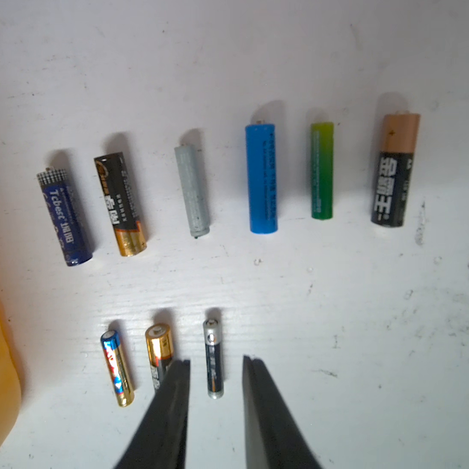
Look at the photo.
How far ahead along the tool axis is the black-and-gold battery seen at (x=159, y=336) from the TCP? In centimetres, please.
4.8 centimetres
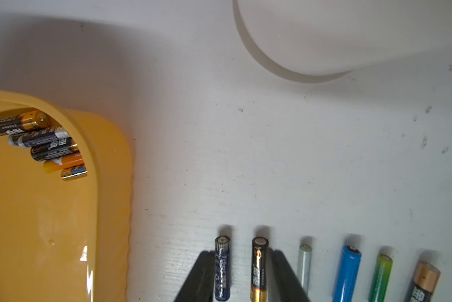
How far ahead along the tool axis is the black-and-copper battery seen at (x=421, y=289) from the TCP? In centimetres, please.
4.9 centimetres
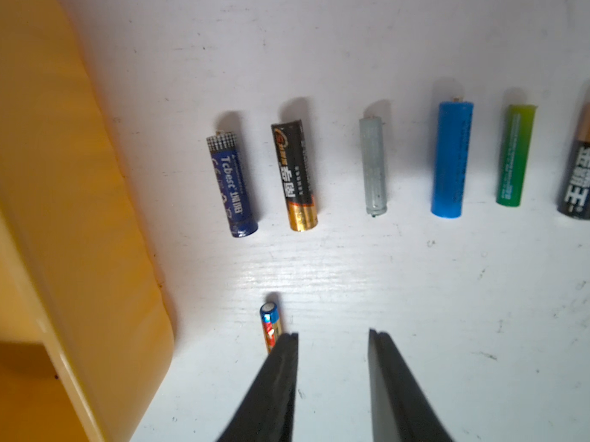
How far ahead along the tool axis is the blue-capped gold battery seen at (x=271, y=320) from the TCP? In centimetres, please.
4.6 centimetres
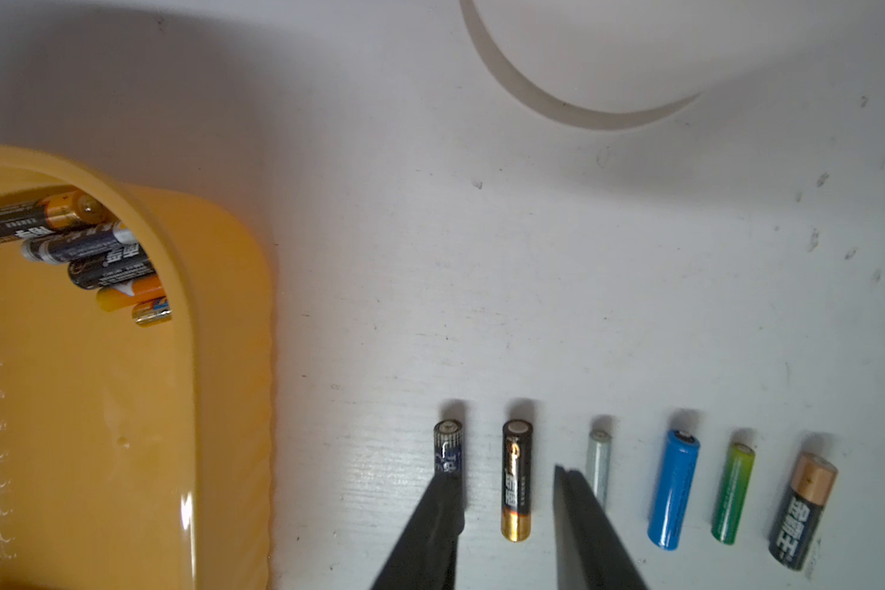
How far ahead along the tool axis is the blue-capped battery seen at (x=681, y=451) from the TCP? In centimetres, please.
6.3 centimetres
